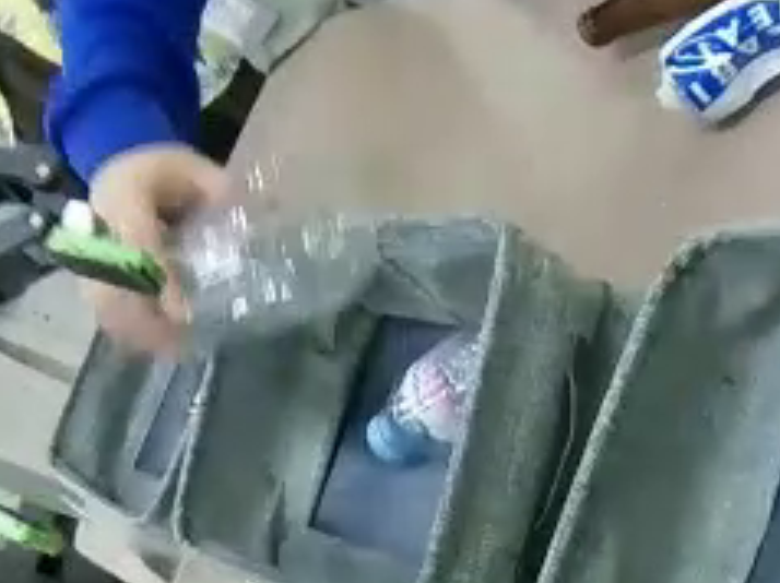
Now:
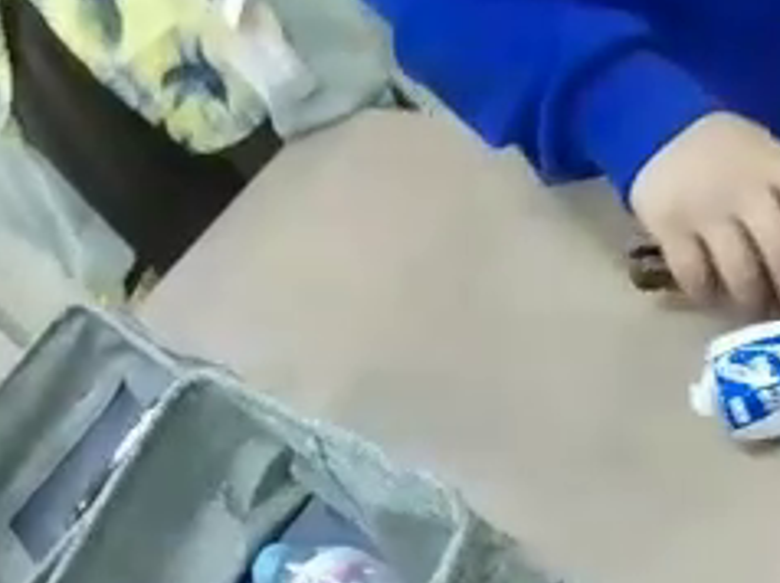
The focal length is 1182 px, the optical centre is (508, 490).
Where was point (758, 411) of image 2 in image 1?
[715, 88]
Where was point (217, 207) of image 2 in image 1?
[227, 156]
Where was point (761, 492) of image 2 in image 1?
[740, 150]
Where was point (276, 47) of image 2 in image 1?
out of view
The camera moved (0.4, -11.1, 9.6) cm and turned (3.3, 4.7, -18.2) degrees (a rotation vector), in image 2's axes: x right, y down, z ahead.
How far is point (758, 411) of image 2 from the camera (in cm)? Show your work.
Match in image 1: (715, 88)
Lens distortion: too large to triangulate
Estimated depth: about 54.8 cm
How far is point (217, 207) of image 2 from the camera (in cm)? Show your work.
Match in image 1: (227, 156)
Lens distortion: too large to triangulate
Estimated depth: about 122.2 cm
